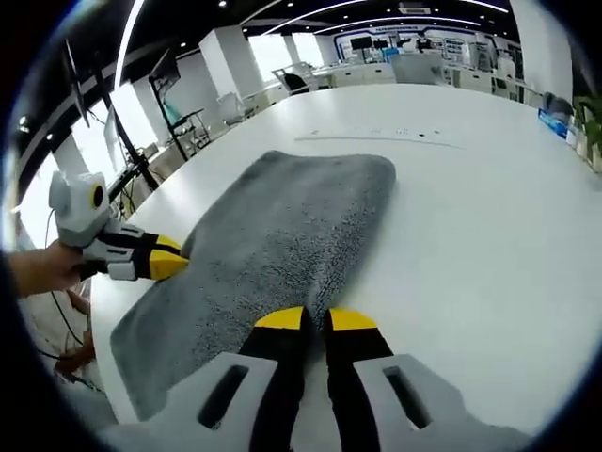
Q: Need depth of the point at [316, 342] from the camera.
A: 10.5 centimeters
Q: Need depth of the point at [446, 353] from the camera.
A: 7.8 centimeters
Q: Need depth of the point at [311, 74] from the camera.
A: 213.1 centimeters
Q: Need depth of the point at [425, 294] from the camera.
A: 11.0 centimeters
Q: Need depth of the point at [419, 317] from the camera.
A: 10.1 centimeters
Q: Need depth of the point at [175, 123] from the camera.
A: 130.6 centimeters
